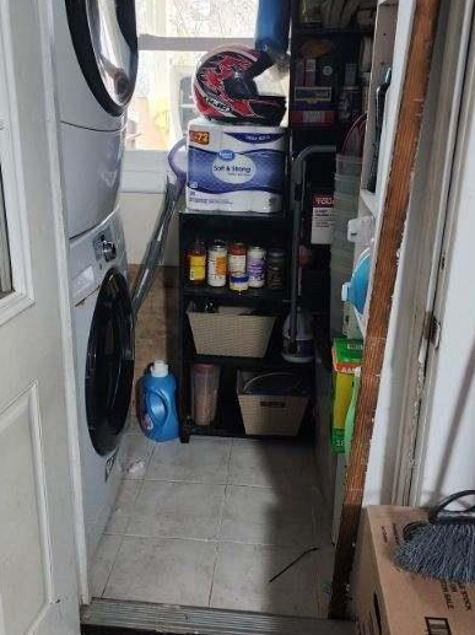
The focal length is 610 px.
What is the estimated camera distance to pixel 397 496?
1335 millimetres

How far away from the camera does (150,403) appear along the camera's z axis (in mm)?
2404

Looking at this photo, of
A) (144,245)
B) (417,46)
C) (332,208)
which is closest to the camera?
(417,46)

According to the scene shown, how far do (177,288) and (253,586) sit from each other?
3.94ft

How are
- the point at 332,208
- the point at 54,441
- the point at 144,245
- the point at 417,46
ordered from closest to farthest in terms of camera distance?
the point at 417,46 < the point at 54,441 < the point at 332,208 < the point at 144,245

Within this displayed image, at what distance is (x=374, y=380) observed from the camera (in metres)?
1.30

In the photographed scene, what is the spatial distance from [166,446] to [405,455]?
4.30 ft

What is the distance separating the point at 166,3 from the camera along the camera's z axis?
93.1 inches

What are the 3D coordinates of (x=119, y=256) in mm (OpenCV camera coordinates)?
(-370, -193, 1871)

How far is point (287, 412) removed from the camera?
2.37 m

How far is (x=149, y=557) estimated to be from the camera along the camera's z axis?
1.86 m

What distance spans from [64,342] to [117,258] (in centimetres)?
53

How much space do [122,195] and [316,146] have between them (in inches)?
33.5

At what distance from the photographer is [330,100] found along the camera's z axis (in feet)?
7.18

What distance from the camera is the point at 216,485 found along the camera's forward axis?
7.22 ft

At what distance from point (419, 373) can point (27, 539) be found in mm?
861

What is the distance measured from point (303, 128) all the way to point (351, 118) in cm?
17

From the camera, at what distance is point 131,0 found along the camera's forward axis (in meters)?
1.83

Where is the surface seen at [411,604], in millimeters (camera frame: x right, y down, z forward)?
(295, 487, 1072)

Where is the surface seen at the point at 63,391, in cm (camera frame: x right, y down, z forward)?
(-40, 17, 138)

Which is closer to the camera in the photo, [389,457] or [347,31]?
[389,457]

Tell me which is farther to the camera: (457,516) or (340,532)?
(340,532)

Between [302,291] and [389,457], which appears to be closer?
[389,457]
